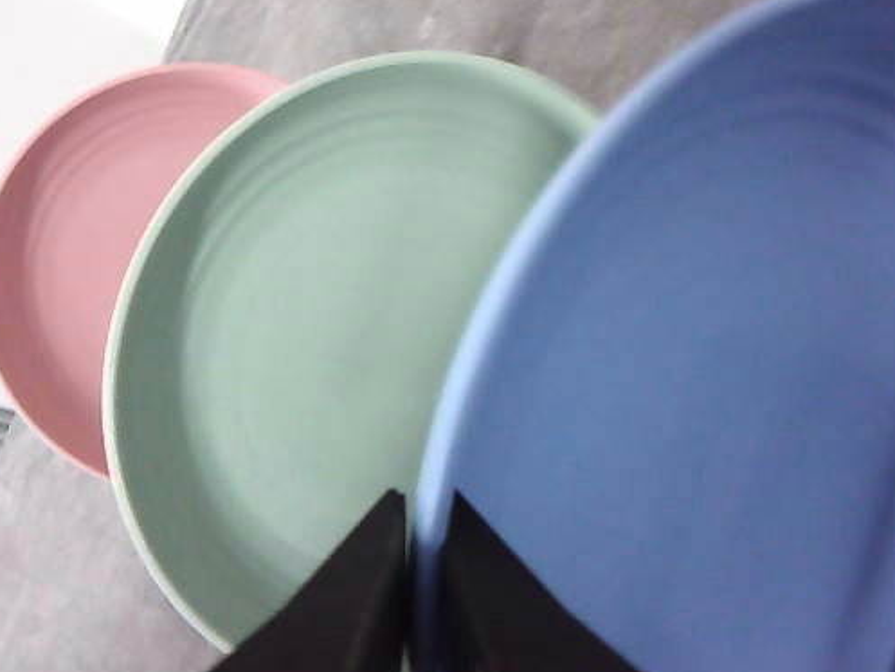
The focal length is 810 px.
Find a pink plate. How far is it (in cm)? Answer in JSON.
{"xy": [63, 236], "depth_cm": 36.8}
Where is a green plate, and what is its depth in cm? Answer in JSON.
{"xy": [298, 326], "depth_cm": 24.8}
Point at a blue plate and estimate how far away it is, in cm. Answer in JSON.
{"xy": [728, 361], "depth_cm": 14.3}
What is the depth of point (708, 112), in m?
0.130
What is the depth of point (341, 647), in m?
0.079
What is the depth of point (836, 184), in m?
0.147
